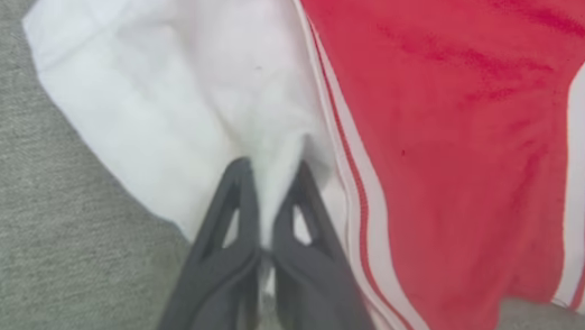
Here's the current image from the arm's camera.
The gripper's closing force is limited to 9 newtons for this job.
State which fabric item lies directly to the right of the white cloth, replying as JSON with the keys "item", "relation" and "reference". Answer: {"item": "red fabric with white stripes", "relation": "next to", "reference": "white cloth"}
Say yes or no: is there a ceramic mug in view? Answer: No, there isn't one.
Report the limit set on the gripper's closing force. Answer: The closing force is limited to 9 newtons.
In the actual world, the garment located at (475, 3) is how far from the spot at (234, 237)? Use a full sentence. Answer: The estimated distance from the spot at (234, 237) to the garment located at (475, 3) is 15.8 centimeters.
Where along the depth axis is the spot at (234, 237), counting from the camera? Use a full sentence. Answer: The z-distance from the camera to the spot at (234, 237) is 8.4 centimeters.
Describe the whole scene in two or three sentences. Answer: A dark two-fingered gripper reaches in from the bottom of the view and pinches a fold of white cloth. Beside the white cloth is a red piece of fabric with white stripes along its edges. Both rest on a grey, textured surface.
